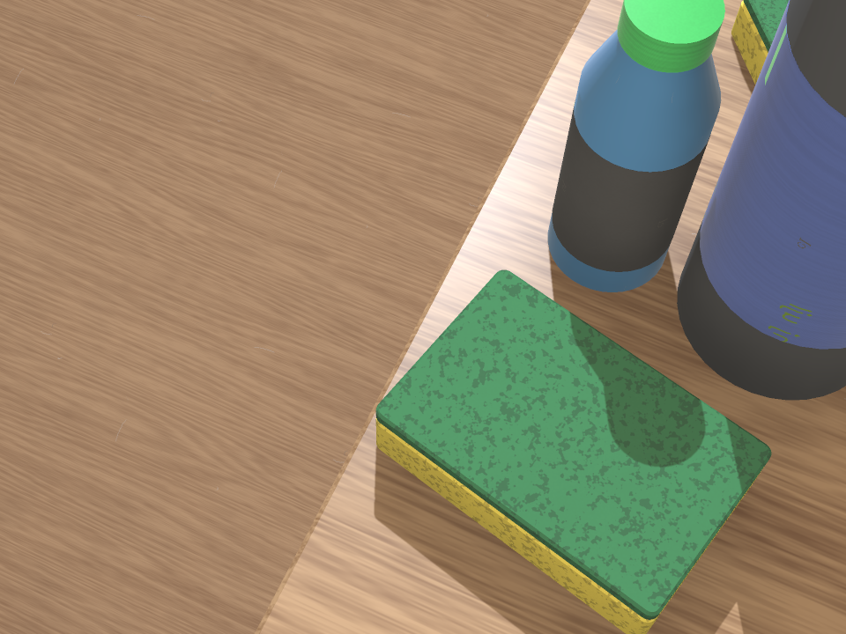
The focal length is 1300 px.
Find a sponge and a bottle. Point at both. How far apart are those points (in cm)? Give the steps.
Sponge: at (569, 450), depth ≈ 42.3 cm
Bottle: at (635, 143), depth ≈ 40.8 cm
Difference in the image plane ≈ 10.0 cm
Depth difference = 42.3 - 40.8 = 1.5 cm
Straight-line distance = sqrt(difference in the image plane^2 + depth difference^2) = sqrt(10.0^2 + 1.5^2) = 10.1 cm
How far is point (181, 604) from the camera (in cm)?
135.6
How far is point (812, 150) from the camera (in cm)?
35.8
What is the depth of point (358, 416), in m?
1.466
